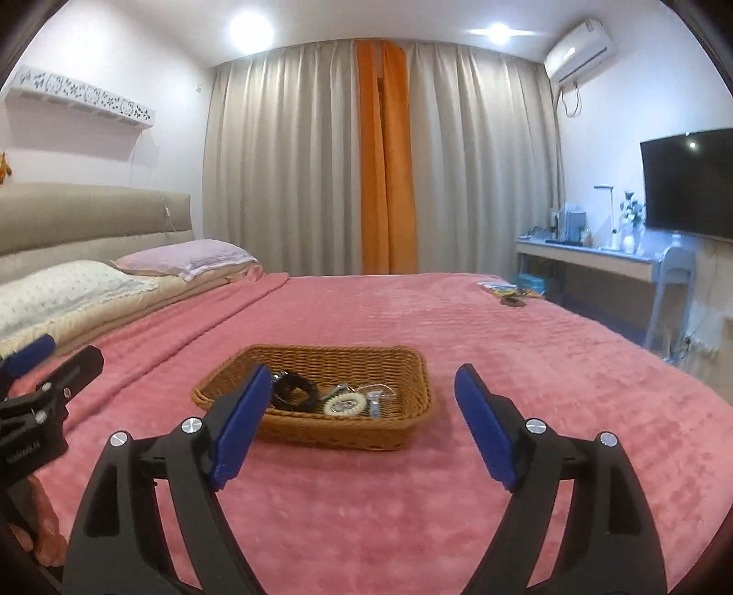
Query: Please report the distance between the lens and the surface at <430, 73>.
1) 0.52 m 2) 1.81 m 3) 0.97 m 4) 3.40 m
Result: 2
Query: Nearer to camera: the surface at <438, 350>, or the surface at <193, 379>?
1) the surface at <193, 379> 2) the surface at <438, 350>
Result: 1
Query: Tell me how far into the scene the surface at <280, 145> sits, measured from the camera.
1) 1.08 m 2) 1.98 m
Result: 2
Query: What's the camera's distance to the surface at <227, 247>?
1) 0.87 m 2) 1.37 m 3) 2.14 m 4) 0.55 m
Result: 2
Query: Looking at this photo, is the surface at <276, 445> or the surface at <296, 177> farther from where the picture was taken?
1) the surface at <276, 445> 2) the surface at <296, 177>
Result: 2
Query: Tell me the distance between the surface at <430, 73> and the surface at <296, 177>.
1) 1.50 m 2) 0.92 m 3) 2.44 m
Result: 1
